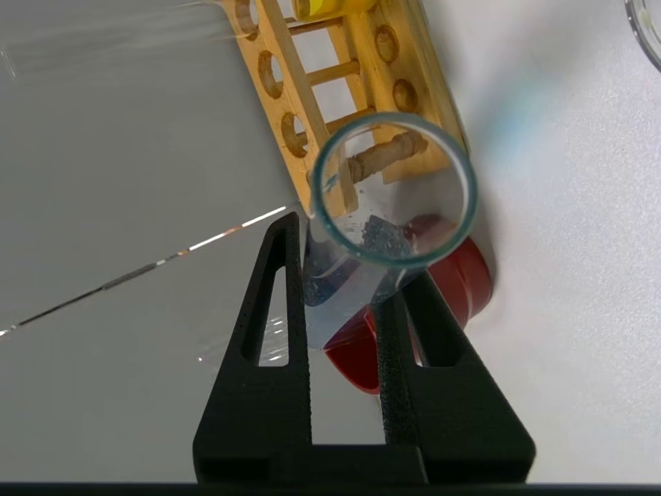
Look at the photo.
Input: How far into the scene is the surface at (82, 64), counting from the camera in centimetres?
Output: 34.9cm
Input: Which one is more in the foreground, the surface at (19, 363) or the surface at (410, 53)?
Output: the surface at (410, 53)
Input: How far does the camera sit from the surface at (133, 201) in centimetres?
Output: 37.1cm
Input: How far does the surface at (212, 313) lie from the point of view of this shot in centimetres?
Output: 40.5cm
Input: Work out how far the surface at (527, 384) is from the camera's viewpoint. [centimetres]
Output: 29.1cm
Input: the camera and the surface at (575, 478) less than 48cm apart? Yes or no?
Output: yes
